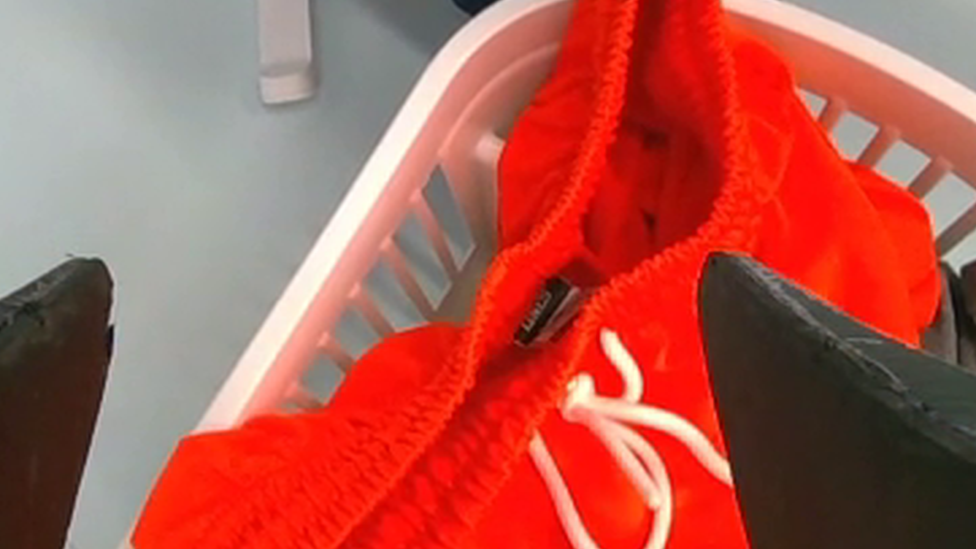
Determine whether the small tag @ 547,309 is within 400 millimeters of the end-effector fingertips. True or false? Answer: True
